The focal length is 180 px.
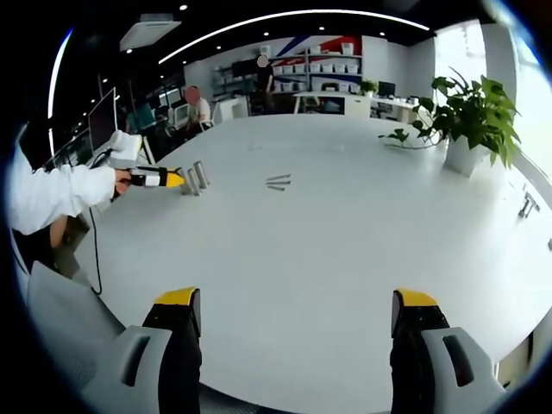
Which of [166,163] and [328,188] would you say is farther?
[166,163]

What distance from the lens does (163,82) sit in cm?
351.1

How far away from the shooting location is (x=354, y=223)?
0.272 m

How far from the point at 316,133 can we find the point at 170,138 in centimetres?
310.6

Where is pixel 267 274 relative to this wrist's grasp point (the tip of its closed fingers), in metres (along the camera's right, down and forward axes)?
(-0.028, 0.017, 0.091)

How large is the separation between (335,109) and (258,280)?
16.505 ft

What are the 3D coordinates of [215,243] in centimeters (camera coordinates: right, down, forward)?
(-11.0, 5.0, 26.2)

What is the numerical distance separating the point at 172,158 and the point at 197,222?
0.492m

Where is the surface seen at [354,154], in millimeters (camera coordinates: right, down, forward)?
(188, -158, 474)

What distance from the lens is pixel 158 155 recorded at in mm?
1975

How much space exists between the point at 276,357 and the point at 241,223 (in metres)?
0.208

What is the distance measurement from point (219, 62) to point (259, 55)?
1299 millimetres

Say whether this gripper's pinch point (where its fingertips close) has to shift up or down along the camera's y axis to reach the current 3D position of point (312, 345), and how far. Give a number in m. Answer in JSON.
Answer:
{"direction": "down", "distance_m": 0.072}

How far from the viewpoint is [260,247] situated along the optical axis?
0.251 meters

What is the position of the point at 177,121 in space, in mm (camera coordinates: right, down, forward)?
(-2044, -1669, 2650)

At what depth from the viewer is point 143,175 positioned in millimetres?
264

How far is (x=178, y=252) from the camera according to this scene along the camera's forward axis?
0.818 ft

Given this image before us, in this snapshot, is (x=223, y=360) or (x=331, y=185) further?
(x=331, y=185)

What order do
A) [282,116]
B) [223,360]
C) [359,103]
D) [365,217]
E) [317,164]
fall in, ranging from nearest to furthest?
[223,360], [365,217], [317,164], [282,116], [359,103]

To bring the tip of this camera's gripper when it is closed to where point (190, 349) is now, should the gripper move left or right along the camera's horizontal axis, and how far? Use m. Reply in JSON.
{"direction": "left", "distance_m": 0.037}

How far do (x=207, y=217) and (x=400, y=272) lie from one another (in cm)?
32.1

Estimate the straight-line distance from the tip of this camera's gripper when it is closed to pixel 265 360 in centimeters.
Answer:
9.0

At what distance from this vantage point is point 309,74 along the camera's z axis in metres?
4.258

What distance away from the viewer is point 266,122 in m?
0.878

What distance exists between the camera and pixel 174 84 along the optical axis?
388.8cm

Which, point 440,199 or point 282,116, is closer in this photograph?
point 440,199

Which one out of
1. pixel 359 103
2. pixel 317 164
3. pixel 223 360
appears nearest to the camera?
pixel 223 360
